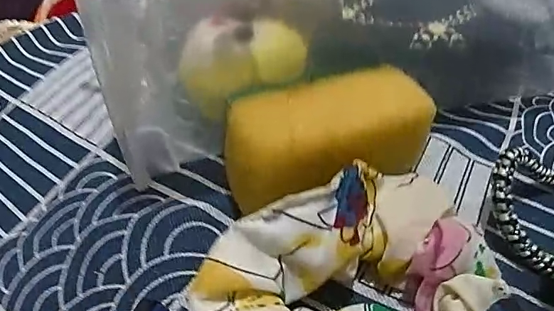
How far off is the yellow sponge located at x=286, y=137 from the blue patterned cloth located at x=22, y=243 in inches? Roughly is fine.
4 inches

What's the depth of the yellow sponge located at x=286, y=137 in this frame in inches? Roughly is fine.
5 inches

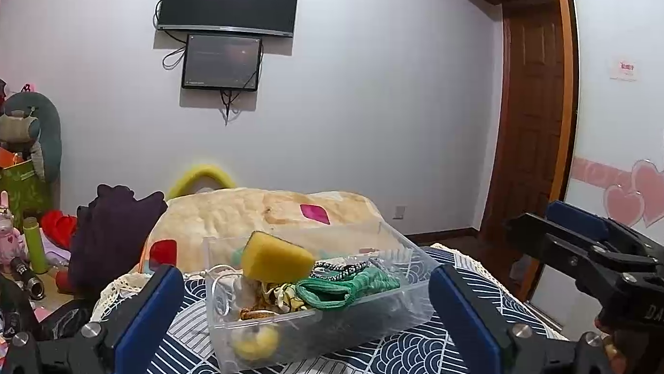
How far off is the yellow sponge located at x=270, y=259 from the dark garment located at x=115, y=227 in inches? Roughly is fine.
24 inches

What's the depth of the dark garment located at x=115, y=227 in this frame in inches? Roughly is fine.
25 inches

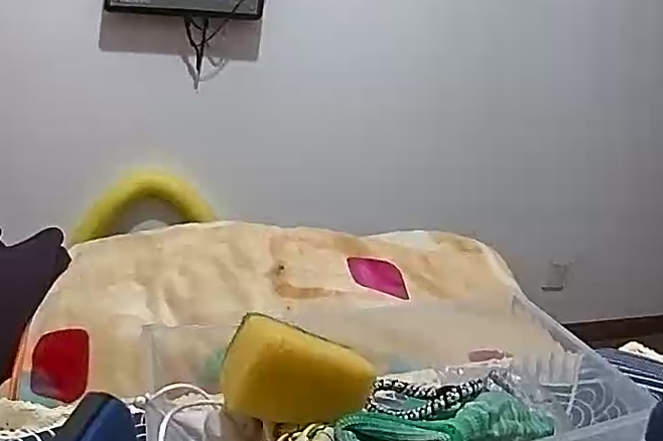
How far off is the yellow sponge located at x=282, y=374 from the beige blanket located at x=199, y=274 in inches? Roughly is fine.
23 inches

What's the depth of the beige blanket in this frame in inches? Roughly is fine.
31 inches

